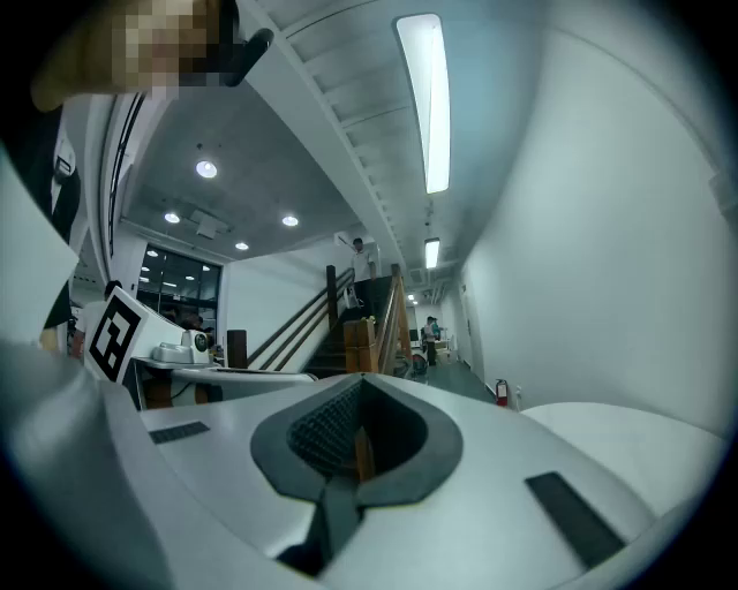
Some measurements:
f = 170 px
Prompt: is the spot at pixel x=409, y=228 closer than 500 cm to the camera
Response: yep

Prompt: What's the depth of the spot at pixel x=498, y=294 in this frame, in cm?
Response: 173.3 cm

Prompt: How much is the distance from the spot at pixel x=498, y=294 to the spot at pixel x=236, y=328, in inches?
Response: 115.8 in

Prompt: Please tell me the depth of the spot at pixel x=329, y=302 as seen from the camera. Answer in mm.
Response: 3440 mm

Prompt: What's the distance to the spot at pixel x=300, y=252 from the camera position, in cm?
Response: 295.9 cm

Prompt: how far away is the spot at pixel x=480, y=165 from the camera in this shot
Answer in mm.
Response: 1338 mm

